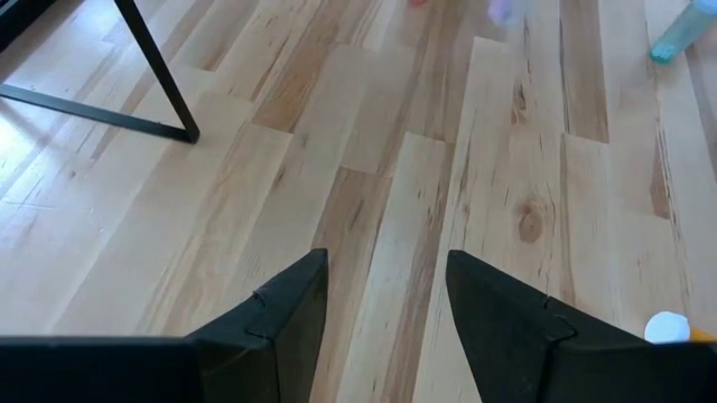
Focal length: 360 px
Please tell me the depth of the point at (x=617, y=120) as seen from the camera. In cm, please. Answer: 32.6
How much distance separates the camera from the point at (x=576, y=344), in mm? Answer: 57
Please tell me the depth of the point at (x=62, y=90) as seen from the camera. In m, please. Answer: 0.300
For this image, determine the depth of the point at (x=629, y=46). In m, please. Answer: 0.374
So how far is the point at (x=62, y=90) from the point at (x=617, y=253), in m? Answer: 0.461
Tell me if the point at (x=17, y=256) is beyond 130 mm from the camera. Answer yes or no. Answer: Yes.
